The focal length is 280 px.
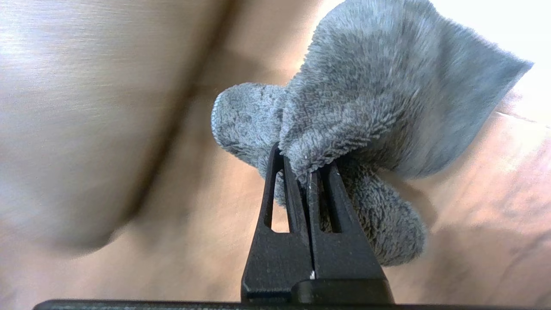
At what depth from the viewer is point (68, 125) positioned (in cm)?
26.2

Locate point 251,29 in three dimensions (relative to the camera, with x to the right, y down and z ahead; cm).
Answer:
(-2.5, -12.7, 26.5)

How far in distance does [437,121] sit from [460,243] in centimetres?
11.4

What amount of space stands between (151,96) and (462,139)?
0.270 meters

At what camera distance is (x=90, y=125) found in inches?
10.66

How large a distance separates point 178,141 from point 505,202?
0.330 metres

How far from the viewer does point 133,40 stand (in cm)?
23.5

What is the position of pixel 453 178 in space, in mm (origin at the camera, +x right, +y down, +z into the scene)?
(126, 13, 195)

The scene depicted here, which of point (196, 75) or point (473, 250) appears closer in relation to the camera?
point (473, 250)

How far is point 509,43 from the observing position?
0.158m

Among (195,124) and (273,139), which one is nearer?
(273,139)

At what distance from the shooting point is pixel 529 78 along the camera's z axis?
6.21 inches

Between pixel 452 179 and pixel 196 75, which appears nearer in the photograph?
pixel 452 179

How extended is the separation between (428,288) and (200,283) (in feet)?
0.967

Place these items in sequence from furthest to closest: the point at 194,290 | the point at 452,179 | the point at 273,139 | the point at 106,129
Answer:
the point at 194,290
the point at 106,129
the point at 452,179
the point at 273,139

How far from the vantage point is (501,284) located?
19.8 cm

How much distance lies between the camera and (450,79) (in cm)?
14.7

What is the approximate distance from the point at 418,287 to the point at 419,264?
0.022 m

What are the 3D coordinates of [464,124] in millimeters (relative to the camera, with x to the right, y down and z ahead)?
(107, -21, 156)

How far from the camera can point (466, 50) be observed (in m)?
0.146

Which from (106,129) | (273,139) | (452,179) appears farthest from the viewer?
(106,129)

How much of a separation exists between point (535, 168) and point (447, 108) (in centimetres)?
7.3

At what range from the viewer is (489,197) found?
0.185 metres
